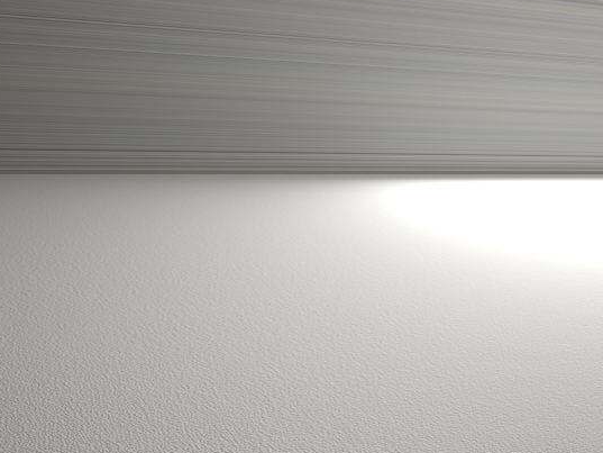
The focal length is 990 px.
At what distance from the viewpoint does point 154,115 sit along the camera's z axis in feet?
12.8

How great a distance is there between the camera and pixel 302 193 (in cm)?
390

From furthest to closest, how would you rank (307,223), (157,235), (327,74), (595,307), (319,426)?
(327,74), (307,223), (157,235), (595,307), (319,426)

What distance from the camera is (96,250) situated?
285 cm

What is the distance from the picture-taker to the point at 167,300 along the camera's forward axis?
248cm

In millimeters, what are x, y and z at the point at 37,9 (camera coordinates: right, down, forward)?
(-968, -795, 3599)

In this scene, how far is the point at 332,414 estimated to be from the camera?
6.31 feet

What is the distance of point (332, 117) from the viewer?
4.30m

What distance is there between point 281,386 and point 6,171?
2049 millimetres

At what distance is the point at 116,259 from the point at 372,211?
122 centimetres

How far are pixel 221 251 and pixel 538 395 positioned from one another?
116 cm

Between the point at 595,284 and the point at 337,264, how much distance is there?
2.59 ft

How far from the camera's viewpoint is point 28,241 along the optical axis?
2.87 m

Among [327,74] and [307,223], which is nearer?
[307,223]

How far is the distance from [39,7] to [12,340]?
1839 mm

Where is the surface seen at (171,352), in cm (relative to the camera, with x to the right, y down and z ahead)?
(-28, 27, 215)

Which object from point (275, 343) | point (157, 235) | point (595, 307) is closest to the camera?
point (275, 343)

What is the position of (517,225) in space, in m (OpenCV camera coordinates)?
(0.81, -0.01, 3.73)

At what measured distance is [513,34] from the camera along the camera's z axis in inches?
183

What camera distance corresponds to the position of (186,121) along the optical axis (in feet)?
13.1

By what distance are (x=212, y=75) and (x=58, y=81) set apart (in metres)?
0.62

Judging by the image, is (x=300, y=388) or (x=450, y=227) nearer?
(x=300, y=388)

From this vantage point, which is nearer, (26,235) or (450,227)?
(26,235)
